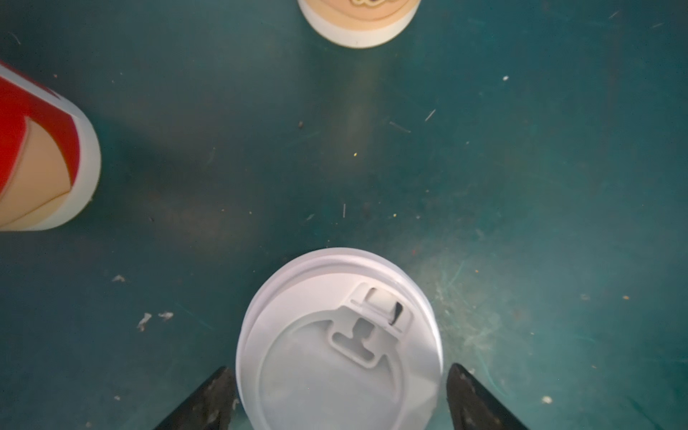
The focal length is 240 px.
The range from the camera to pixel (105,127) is 11 centimeters.
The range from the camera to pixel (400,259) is 11 centimeters.
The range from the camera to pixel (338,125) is 11 centimeters.
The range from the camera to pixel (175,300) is 11 centimeters.
